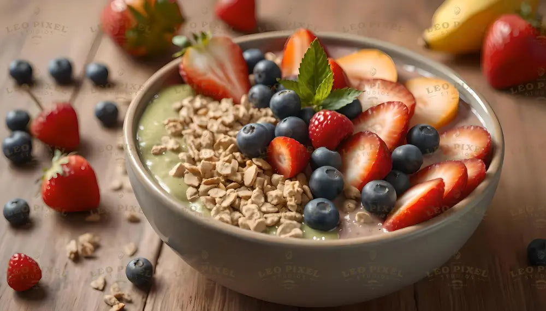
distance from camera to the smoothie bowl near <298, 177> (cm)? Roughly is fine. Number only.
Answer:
39
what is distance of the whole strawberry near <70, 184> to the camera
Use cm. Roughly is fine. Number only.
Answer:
44
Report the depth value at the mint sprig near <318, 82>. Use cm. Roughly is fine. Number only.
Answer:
41
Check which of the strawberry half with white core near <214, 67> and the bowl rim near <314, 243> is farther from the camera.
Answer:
strawberry half with white core
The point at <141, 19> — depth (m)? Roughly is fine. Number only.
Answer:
0.54
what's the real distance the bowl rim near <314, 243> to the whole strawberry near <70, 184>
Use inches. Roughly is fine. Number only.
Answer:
6
